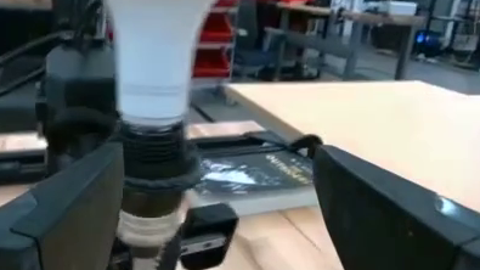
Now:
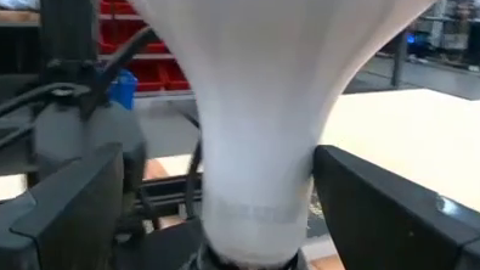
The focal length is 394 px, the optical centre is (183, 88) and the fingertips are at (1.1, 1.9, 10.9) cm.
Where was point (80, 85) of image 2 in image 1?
[83, 33]
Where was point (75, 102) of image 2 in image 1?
[77, 44]
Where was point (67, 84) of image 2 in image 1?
[72, 31]
